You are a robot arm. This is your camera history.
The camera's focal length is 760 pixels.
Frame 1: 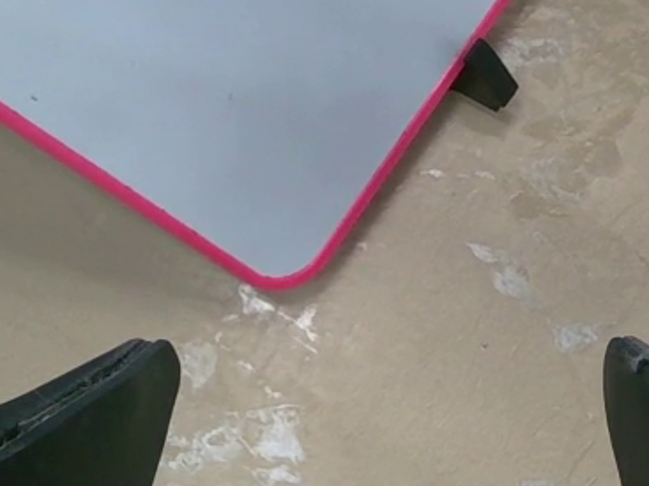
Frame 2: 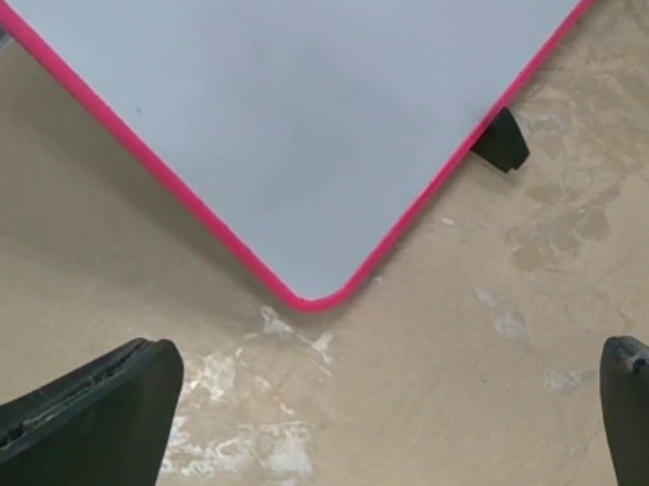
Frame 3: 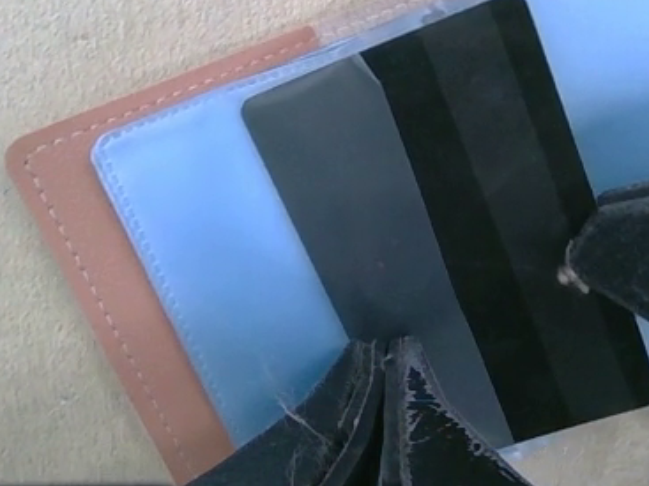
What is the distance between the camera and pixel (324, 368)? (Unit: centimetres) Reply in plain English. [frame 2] The camera is 35.9 cm from pixel (324, 368).
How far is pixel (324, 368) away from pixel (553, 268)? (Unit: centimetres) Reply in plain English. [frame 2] Somewhere around 12.6 cm.
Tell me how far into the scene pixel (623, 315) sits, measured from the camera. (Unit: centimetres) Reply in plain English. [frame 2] Maybe 37.2 cm.
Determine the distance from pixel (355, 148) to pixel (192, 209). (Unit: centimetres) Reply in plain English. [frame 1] Just about 7.2 cm.
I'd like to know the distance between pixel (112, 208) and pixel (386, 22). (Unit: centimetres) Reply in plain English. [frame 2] roughly 15.8 cm
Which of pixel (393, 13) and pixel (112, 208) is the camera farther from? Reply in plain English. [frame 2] Pixel (112, 208) is the farther one.
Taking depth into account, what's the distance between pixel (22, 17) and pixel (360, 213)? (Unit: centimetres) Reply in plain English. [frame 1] Around 14.6 cm.
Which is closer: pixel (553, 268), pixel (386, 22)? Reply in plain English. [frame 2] Pixel (386, 22).
